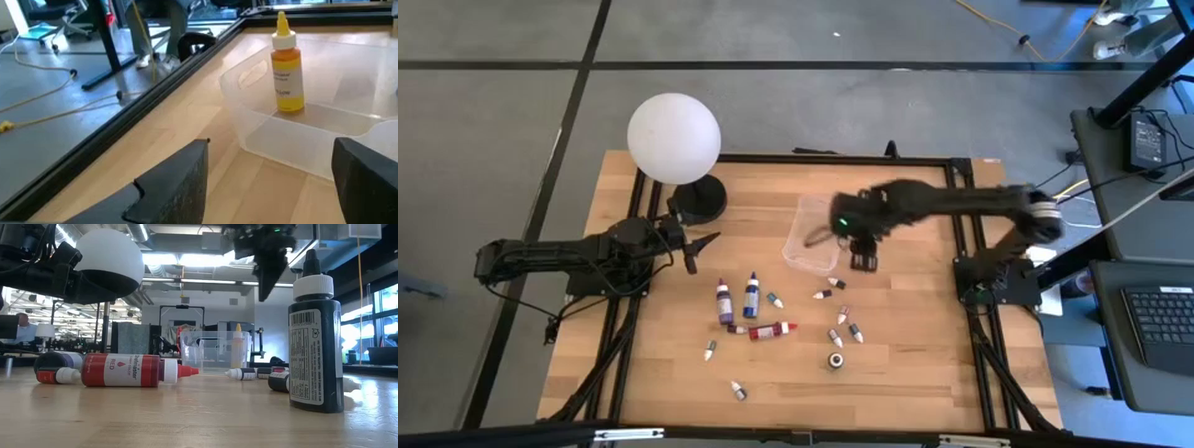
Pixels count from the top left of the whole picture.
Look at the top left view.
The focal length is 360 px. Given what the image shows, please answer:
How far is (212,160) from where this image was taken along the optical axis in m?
0.377

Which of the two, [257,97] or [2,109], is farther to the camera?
[2,109]

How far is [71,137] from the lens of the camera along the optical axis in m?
2.214

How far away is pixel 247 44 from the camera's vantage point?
0.680 m

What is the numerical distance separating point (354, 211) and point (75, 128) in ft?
7.812

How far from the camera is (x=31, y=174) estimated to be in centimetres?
194.0

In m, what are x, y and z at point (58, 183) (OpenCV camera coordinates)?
(-0.142, 0.073, 0.380)

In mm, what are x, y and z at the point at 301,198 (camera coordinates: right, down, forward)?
(89, 75, 306)

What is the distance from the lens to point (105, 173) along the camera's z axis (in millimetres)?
394

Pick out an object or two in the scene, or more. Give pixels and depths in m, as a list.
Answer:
- yellow bottle (285, 66): 0.384 m

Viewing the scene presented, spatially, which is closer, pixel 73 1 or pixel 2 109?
pixel 2 109

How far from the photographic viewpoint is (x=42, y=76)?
3.309 m

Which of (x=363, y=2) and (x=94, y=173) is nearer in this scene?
(x=94, y=173)

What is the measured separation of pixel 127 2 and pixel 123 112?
284.8 cm

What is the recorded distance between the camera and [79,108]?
2.568m

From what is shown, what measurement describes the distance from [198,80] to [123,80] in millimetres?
2394

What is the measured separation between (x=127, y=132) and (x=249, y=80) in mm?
168

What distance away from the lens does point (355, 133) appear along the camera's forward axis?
369mm
